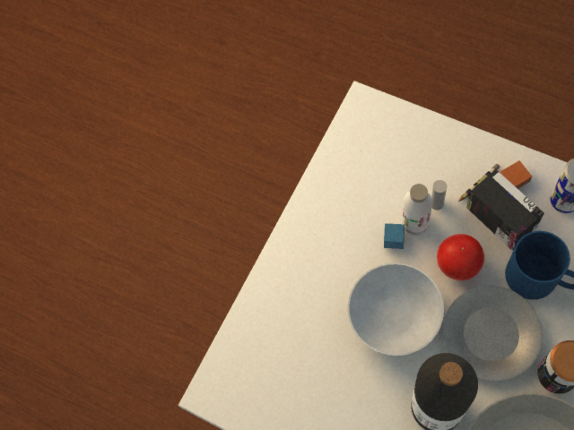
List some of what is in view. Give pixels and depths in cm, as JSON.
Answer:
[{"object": "bowl", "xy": [395, 309], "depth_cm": 145.4}, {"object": "box", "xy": [504, 209], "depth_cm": 142.1}]

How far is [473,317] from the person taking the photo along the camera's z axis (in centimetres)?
143.4

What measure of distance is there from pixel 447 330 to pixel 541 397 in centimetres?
18.8

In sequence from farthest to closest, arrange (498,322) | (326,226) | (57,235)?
1. (57,235)
2. (326,226)
3. (498,322)

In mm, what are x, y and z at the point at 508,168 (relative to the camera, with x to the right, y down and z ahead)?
(411, -86, 1507)

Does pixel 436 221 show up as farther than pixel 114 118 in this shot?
No

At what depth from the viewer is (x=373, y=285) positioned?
1.458 m

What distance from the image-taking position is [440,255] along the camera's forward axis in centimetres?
142.5

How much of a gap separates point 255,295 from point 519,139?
1240 millimetres

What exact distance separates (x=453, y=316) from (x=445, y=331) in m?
0.032

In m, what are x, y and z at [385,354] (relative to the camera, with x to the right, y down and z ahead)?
(0.166, 0.236, 1.375)

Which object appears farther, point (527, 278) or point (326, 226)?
point (326, 226)

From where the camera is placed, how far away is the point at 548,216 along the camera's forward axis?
1.491m

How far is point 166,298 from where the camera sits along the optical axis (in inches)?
92.48

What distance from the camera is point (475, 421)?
1330 millimetres

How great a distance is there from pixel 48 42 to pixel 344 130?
1.507m

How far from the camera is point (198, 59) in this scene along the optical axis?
2638 millimetres

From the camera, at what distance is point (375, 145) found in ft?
5.191
